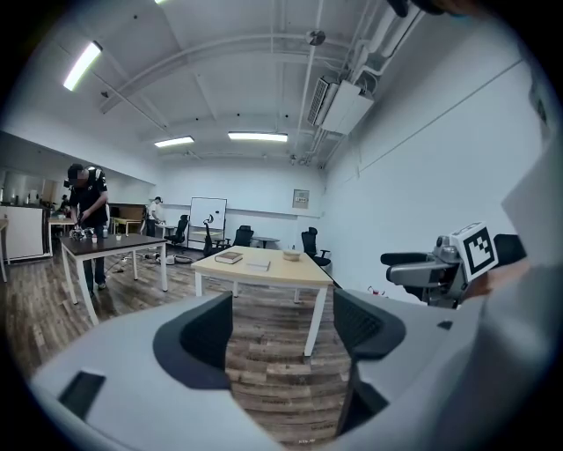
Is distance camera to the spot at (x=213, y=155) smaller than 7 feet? no
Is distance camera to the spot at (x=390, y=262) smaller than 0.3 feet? no
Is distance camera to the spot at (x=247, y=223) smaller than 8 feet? no
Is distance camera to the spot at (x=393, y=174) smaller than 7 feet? yes
